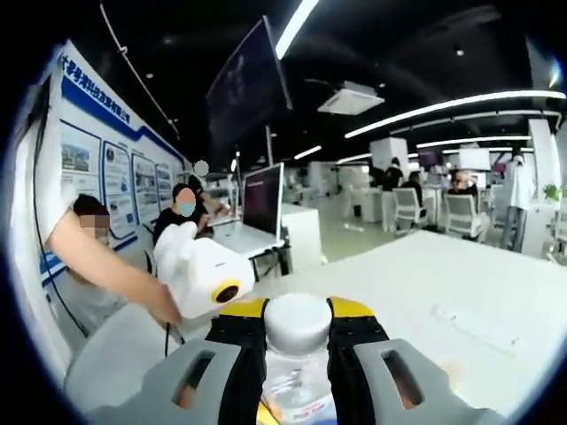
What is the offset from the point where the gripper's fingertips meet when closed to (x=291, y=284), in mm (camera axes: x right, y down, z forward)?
(-23, 174, 473)

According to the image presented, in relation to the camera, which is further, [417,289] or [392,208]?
[392,208]

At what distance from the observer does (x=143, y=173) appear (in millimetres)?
2293

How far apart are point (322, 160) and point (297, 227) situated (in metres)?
3.755

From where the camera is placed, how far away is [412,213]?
257.5 cm

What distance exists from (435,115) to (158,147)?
6.754m

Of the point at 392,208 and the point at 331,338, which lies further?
the point at 392,208

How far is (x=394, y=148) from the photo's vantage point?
450.3 cm

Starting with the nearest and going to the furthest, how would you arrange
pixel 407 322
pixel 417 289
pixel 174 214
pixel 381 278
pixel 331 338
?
pixel 331 338 → pixel 407 322 → pixel 417 289 → pixel 381 278 → pixel 174 214

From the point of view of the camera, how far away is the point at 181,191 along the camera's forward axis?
133.0 cm

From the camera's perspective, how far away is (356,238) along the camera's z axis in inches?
130.45

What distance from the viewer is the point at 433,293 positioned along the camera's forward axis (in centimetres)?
38.9

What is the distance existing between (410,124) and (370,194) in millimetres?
2678

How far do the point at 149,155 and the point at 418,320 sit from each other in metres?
3.936

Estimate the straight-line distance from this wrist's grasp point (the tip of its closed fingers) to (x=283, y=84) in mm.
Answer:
442

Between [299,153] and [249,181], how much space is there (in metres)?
4.730

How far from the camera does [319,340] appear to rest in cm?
7.8

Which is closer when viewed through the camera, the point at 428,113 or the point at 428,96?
the point at 428,96

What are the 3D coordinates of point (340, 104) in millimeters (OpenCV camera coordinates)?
(827, -1999, 2859)

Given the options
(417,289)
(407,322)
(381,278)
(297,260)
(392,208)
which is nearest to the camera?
(407,322)

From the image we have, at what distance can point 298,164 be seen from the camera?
5232 millimetres

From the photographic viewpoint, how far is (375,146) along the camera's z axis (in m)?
4.947

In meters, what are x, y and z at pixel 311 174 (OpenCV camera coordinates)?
(0.487, -1.191, 5.273)

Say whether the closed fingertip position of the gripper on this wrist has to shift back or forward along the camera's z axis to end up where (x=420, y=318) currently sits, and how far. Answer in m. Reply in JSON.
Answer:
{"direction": "forward", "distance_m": 0.193}

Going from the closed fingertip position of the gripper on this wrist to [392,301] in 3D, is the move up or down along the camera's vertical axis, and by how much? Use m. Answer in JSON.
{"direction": "down", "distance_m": 0.174}

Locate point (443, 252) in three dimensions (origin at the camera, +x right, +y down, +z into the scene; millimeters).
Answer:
(638, 156, 605)

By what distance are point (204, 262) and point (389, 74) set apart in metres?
3.356
